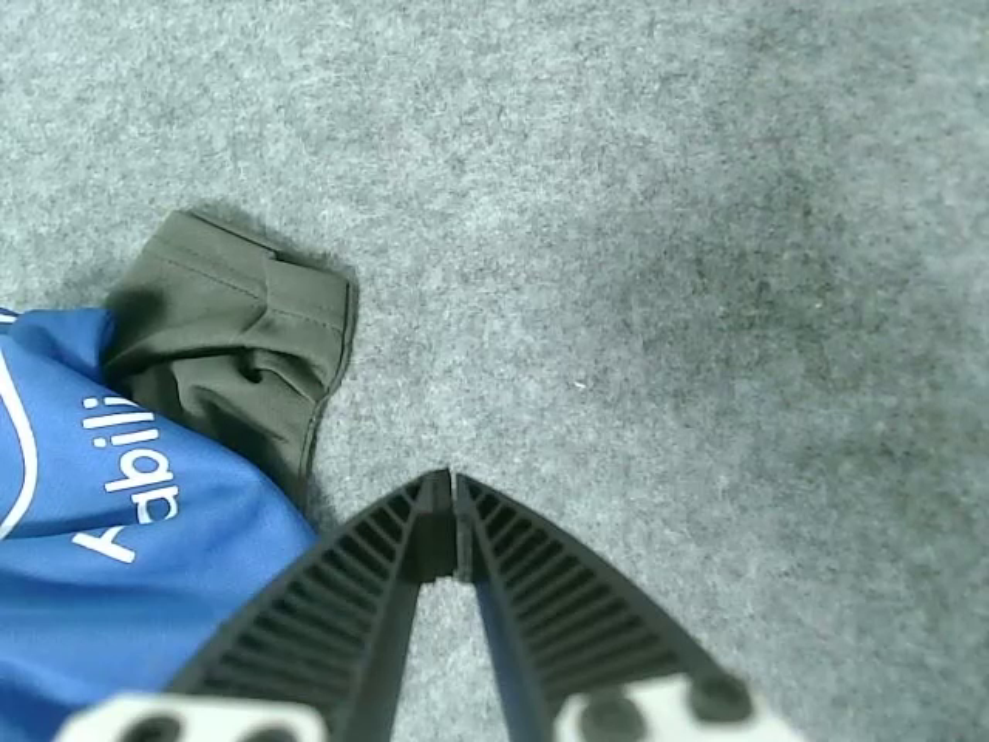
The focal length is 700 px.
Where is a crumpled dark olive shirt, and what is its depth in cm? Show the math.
Location: (232, 333)
Edges: (132, 267), (330, 395)
Span in pixels = √((330 - 132)² + (395 - 267)²) = 236 px
Actual span ≈ 8.3 cm
Distance from the camera = focal length · actual span / span in pixels = 700 · 8.3 / 236 = 24.6 cm
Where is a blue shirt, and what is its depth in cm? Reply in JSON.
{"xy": [107, 541], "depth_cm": 20.1}
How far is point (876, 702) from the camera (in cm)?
20.0
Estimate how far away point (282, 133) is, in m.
0.244
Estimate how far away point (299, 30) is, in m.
0.245
